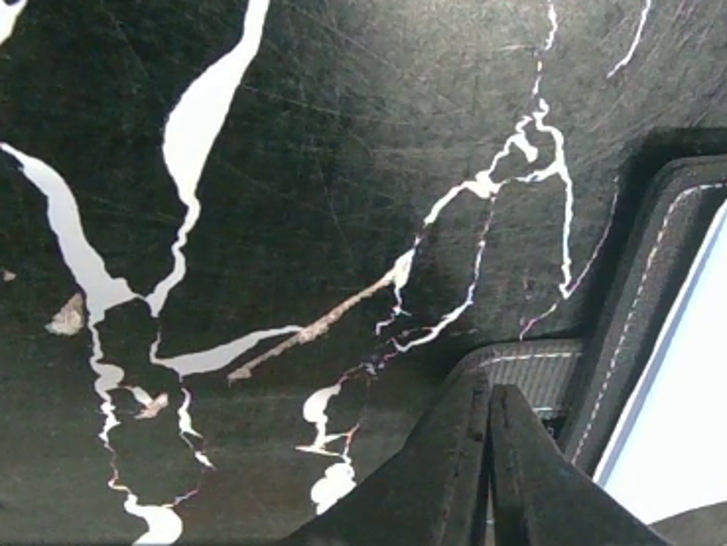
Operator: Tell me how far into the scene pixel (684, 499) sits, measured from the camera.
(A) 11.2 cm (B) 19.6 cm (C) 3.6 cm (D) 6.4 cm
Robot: B
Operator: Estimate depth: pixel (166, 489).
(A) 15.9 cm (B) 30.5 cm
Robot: A
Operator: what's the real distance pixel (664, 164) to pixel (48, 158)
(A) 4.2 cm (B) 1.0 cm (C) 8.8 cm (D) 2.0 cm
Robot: C
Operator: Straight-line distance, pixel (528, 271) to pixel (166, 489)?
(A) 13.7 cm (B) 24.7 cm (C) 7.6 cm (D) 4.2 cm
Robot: C
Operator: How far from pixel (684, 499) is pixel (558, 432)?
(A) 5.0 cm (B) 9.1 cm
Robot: A
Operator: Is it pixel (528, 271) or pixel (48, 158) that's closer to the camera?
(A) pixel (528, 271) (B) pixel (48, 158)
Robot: B
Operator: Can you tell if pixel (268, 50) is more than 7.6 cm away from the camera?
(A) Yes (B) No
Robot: A
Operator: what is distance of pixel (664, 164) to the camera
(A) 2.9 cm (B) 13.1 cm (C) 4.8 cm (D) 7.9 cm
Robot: B
